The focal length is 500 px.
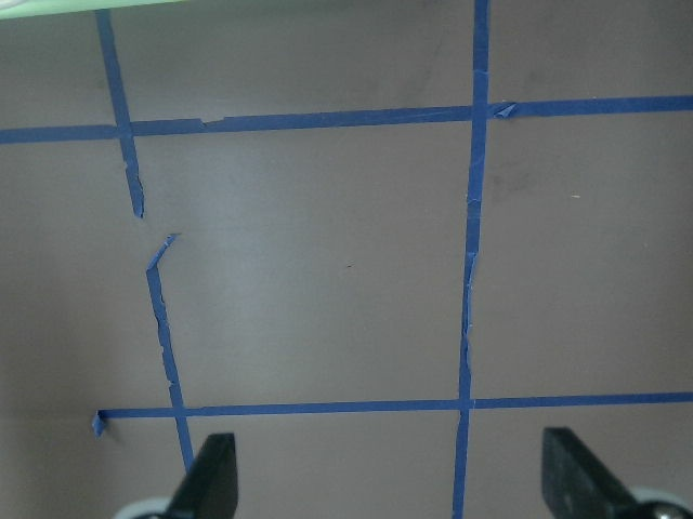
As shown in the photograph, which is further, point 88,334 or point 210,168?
point 88,334

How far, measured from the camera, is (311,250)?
378 mm

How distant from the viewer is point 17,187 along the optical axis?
0.363 metres

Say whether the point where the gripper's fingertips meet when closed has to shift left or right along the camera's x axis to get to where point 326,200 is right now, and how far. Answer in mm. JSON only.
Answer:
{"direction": "left", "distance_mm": 28}

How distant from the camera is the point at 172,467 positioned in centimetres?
45.6

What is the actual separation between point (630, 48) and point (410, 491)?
39.7 centimetres

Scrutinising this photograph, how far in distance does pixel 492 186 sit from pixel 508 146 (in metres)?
0.029

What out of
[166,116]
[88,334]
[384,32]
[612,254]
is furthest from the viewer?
[88,334]

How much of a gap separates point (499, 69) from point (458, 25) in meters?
0.039

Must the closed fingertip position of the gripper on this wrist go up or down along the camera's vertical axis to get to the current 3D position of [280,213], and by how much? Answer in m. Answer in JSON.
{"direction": "up", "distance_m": 0.093}

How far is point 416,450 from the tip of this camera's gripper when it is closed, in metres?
0.309

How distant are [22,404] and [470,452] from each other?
0.393 m

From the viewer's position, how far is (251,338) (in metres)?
0.406

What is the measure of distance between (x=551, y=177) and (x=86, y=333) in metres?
0.379

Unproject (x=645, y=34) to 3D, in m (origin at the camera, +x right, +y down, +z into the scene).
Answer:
(0.191, -0.146, 0.321)

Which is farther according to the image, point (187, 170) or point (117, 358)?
point (117, 358)

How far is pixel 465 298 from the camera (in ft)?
1.282

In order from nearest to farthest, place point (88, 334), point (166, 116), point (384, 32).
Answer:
point (384, 32) < point (166, 116) < point (88, 334)

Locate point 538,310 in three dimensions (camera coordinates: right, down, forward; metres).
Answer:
(0.149, 0.039, 0.394)

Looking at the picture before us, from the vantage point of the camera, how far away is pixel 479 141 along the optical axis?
0.347 meters

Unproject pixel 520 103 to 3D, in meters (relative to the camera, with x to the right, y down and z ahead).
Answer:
(0.116, -0.106, 0.338)

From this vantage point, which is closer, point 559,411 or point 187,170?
point 187,170

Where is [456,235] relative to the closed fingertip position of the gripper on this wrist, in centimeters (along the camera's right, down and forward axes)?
(6.8, -7.7, 21.2)

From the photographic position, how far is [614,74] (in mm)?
330

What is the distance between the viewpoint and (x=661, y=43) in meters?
0.323

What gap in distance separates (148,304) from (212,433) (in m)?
0.134

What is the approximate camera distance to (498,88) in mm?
334
